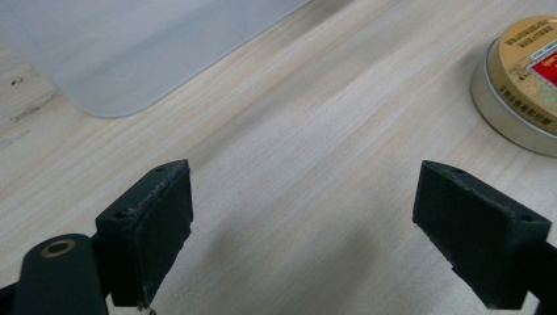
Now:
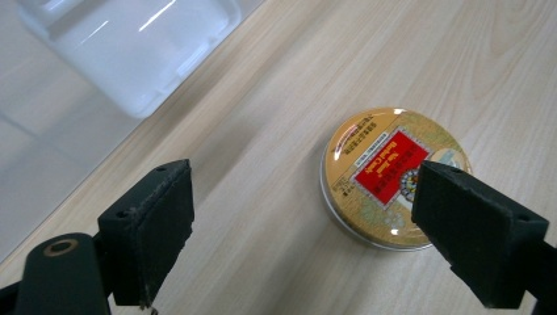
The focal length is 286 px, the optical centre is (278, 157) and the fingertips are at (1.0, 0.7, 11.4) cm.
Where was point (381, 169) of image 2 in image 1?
out of view
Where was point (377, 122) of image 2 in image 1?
[553, 27]
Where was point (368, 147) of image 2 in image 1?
[545, 45]
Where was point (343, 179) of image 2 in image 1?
[519, 65]
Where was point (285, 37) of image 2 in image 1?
out of view
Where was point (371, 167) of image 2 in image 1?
[548, 61]
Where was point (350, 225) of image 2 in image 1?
[524, 107]
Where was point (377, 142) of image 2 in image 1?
[553, 43]
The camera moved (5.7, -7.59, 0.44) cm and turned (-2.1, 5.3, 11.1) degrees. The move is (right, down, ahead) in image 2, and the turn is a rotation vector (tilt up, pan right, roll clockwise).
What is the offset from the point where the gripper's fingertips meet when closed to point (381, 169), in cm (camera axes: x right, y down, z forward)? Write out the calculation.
Match in image 1: out of view, so can't triangulate
Depth by eye ≈ 13.4 cm
Right of the camera = (x − centre x) × depth ÷ focal length = (381 − 278) × 13.4 ÷ 286 = 4.8 cm
Down from the camera = (y − centre y) × depth ÷ focal length = (169 − 157) × 13.4 ÷ 286 = 0.6 cm
From the fingertips = (right, down, depth) − fingertips = (4.8, 0.6, 13.4) − (1.0, 0.7, 11.4) = (3.8, -0.1, 2.0) cm
Would closing now pinch that exact spot? no
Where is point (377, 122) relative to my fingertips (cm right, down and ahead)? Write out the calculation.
Match in image 1: (553, 27)
Lens distortion: small
With the camera's turn undone = (553, 27) rotated by (2.1, -5.3, -11.1) degrees = (483, -21)
Parallax in y = -21 − 122 = -143 px
Pixels from centre = -21 − 157 = -178 px
Depth = (focal length × move down − pixels from centre × move ahead) ÷ parallax = (286 × (-7.59) − (-178) × 0.44) ÷ (-143) = (-2170.74 − (-78.32)) ÷ (-143) = -2092.42 ÷ (-143) = 14.6 cm
Right of the camera = (x − centre x) × depth ÷ focal length = (377 − 278) × 14.6 ÷ 286 = 5.1 cm
Down from the camera = (y − centre y) × depth ÷ focal length = (122 − 157) × 14.6 ÷ 286 = -1.8 cm
From the fingertips = (right, down, depth) − fingertips = (5.1, -1.8, 14.6) − (1.0, 0.7, 11.4) = (4.1, -2.5, 3.2) cm
Would closing now pinch that exact spot? no
